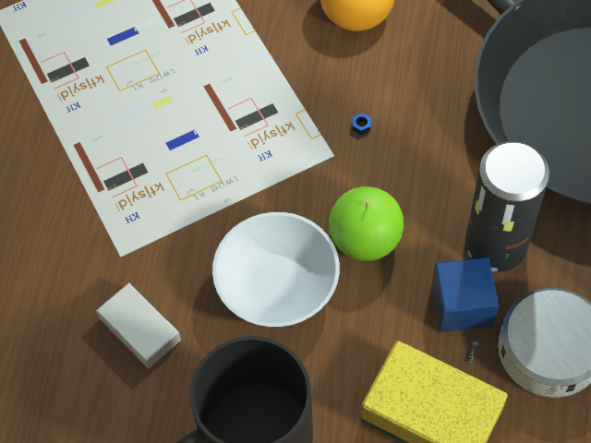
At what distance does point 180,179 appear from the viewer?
3.729 feet

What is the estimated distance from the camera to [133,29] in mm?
1214

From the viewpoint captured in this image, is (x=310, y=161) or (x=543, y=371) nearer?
(x=543, y=371)

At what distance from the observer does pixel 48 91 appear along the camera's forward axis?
1184mm

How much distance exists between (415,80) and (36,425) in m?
0.46

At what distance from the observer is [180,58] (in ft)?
3.93

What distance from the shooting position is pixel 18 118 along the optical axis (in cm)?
117.1

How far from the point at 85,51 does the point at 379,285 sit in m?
0.36

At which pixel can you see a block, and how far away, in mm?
(464,294), 1029 mm

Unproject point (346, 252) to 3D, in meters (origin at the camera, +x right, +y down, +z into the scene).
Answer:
(0.043, 0.026, 1.068)

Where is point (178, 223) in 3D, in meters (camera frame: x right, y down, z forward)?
(-0.102, 0.002, 1.116)

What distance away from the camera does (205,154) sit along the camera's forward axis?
1148 mm

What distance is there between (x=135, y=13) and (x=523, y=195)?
45.0 centimetres

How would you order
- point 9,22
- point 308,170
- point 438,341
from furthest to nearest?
point 9,22 → point 308,170 → point 438,341

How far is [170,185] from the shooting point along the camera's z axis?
113.4 centimetres

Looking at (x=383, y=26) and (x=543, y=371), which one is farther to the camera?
(x=383, y=26)

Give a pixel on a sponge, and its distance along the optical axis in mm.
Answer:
(430, 401), 997 mm

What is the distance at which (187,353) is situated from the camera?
1.06 metres
